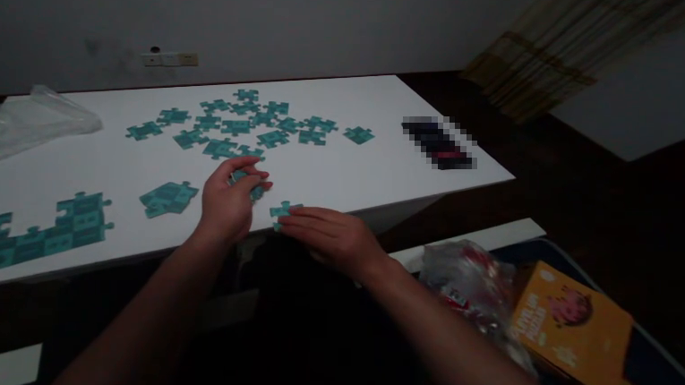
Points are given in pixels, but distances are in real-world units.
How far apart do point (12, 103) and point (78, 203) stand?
0.332m

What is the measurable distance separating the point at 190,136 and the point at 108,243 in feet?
0.811

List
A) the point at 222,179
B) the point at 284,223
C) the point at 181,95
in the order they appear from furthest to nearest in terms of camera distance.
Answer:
the point at 181,95, the point at 284,223, the point at 222,179

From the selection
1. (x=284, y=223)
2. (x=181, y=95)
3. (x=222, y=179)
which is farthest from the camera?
(x=181, y=95)

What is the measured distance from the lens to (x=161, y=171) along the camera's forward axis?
1.317 ft

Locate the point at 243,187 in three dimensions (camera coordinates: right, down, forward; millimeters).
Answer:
(-124, -6, 339)

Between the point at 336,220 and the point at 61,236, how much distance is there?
360 millimetres

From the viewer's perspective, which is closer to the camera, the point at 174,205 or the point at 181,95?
the point at 174,205

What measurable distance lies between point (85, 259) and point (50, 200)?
0.129 metres

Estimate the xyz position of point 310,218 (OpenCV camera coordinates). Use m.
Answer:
(-0.046, 0.046, 0.399)

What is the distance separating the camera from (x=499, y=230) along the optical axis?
0.859 metres

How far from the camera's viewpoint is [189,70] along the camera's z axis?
1.164m

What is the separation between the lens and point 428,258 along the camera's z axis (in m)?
0.730

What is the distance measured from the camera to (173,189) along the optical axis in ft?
1.271

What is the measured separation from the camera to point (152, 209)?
0.367m

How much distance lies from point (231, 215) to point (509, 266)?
709mm

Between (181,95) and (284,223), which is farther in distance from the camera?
(181,95)

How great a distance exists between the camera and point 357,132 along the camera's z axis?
55.4 centimetres

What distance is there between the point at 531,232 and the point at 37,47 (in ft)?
6.388

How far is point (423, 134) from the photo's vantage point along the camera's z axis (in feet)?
1.911

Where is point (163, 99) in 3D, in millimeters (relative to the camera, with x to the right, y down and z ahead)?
(-361, -240, 472)

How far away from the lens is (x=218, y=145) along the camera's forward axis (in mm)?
456
